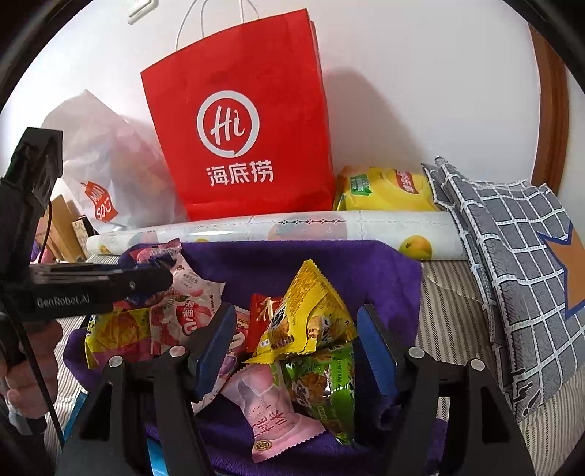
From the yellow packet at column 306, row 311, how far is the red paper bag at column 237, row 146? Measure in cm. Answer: 20.8
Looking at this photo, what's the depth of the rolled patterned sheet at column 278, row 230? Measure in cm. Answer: 23.9
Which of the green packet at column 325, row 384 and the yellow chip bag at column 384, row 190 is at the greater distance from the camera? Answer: yellow chip bag
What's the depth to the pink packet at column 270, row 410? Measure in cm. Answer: 10.9
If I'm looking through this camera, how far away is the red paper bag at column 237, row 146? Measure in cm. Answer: 23.8
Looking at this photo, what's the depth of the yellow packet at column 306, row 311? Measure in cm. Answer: 12.1
